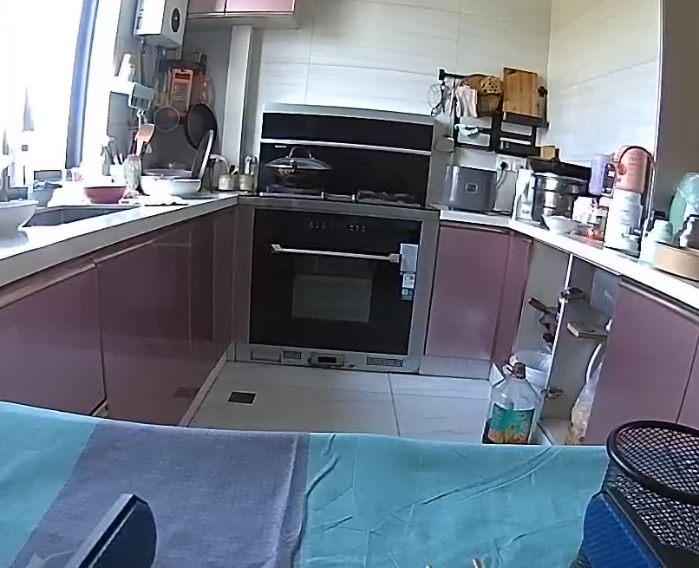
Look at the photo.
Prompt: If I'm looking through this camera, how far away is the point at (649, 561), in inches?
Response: Around 2.8 in.

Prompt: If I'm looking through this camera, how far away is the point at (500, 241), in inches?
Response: Around 88.2 in.

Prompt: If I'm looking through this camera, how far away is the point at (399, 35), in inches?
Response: Around 100.1 in.

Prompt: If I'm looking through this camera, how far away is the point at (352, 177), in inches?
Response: Around 100.1 in.

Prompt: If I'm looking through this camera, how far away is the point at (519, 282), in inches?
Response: Around 85.4 in.

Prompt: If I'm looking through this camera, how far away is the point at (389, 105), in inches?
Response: Around 103.0 in.

